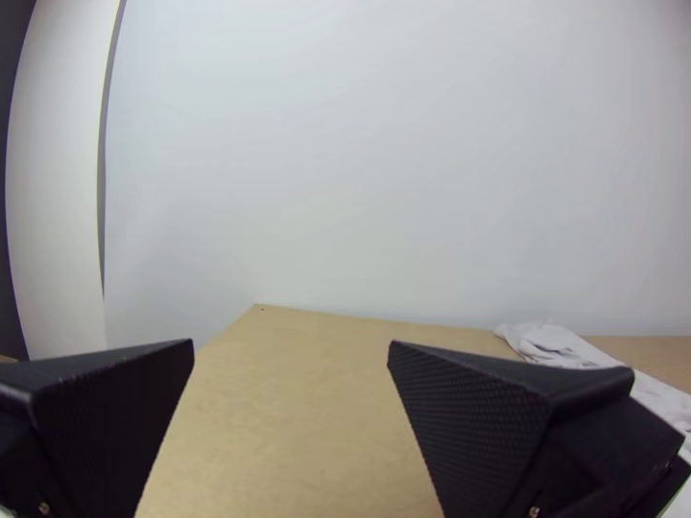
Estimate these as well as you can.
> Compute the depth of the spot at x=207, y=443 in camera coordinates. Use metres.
Around 0.233 m
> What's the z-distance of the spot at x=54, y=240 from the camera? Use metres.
Around 0.618 m
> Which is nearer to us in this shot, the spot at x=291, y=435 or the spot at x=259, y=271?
The spot at x=291, y=435
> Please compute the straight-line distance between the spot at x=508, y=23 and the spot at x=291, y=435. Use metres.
Around 0.749 m
